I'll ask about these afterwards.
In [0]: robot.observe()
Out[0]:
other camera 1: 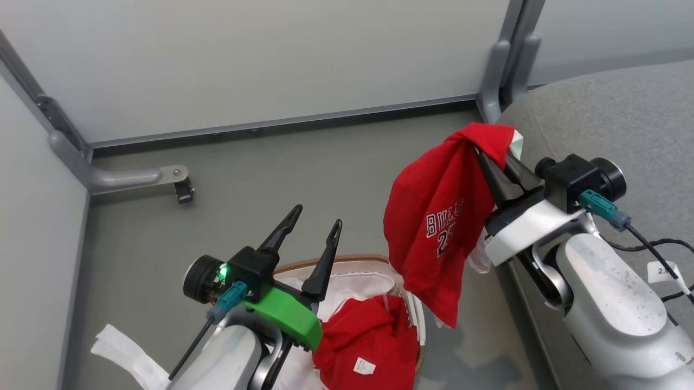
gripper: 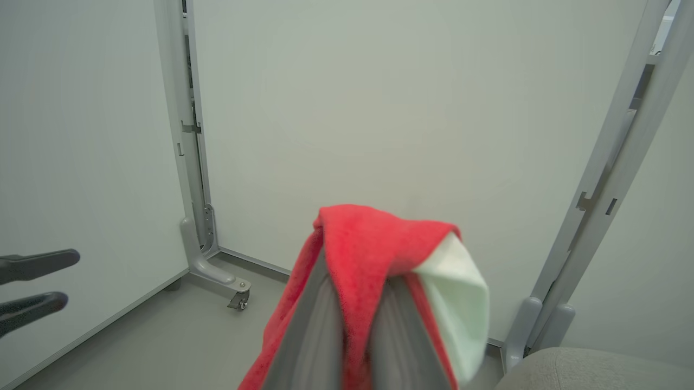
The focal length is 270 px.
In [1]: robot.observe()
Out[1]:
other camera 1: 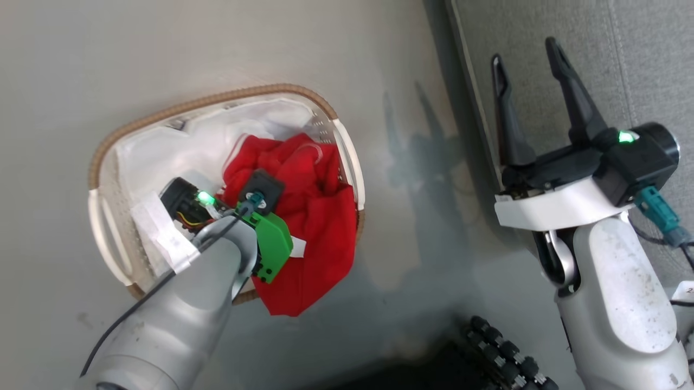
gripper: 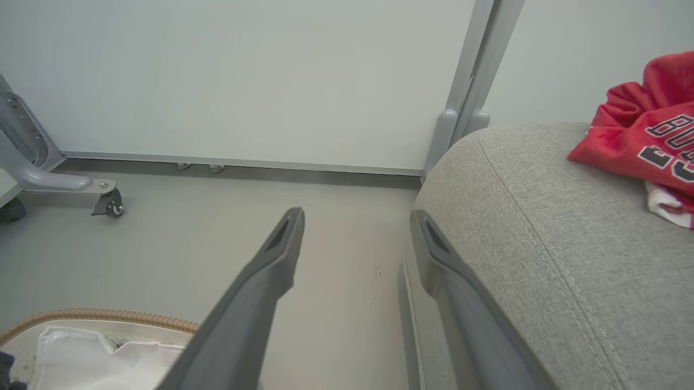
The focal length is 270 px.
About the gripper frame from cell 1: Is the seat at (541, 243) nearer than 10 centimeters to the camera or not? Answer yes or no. no
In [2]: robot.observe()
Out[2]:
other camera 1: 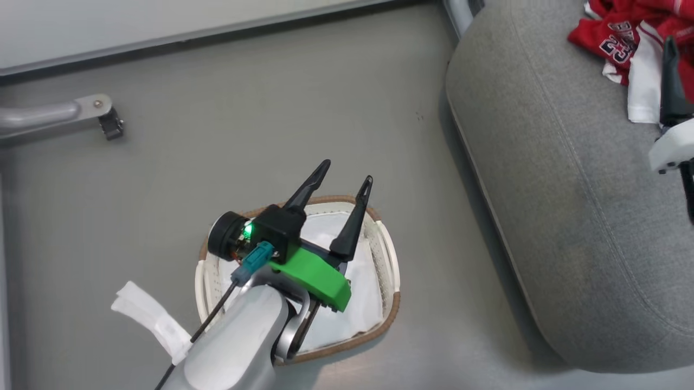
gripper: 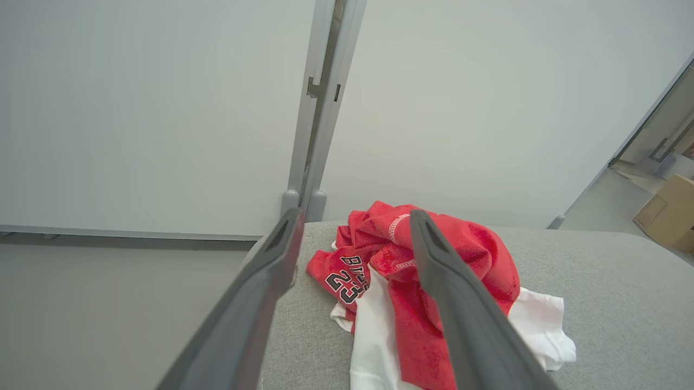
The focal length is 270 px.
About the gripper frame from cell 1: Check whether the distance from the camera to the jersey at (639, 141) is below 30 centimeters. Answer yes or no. yes
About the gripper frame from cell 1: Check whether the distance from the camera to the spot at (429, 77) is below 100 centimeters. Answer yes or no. yes
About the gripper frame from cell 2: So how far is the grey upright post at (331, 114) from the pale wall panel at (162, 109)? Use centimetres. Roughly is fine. 33 centimeters
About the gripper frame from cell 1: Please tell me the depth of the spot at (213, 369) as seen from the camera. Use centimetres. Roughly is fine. 5 centimeters
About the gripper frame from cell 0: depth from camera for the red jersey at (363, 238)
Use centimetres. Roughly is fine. 8 centimeters
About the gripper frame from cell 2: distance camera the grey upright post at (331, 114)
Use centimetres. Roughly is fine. 58 centimeters
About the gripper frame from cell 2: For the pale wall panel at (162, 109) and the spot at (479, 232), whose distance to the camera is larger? the pale wall panel at (162, 109)
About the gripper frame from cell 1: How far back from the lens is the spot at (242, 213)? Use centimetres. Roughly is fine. 63 centimeters
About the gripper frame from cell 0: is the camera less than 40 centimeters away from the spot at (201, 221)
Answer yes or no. no
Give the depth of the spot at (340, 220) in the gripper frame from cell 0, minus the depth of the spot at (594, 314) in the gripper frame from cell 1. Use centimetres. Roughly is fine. -5 centimeters
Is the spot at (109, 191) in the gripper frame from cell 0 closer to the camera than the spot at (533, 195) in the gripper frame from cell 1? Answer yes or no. no
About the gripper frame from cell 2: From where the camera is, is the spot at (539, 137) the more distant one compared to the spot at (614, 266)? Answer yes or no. yes
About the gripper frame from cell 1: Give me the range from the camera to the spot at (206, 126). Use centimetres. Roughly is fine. 60 centimeters
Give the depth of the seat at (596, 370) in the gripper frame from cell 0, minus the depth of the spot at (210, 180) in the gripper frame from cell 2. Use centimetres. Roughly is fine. -27 centimeters
